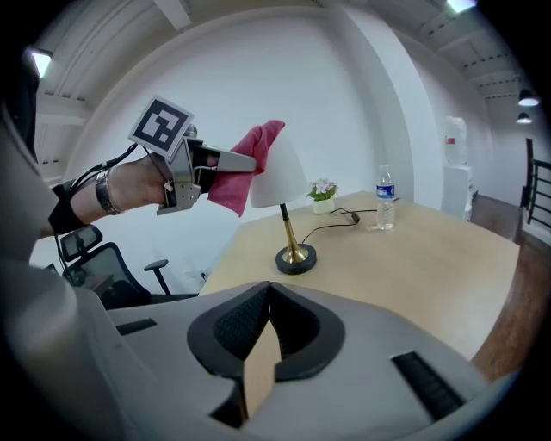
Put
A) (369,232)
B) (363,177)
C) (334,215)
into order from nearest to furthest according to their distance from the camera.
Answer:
(369,232) → (334,215) → (363,177)

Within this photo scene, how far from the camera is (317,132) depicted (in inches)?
32.67

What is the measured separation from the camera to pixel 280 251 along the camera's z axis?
44.4 centimetres

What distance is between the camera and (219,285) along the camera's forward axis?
382 mm

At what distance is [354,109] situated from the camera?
0.764m

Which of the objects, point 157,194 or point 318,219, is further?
point 318,219

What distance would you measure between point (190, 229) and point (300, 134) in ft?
3.796

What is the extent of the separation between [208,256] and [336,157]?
4.441ft

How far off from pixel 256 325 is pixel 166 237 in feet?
4.563

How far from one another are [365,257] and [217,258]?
1117 millimetres

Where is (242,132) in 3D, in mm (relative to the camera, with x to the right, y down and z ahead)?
(-225, -615, 821)

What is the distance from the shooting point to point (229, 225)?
999 mm

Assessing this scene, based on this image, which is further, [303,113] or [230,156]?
[303,113]

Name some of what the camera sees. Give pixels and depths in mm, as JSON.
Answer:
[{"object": "shade", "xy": [283, 177], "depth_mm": 268}, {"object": "cloth", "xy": [229, 189], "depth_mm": 209}]

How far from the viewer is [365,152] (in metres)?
0.868

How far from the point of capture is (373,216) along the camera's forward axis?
52.2 centimetres

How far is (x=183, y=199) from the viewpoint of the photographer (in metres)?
0.171

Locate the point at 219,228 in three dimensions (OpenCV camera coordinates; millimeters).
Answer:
(-436, 90, 1006)
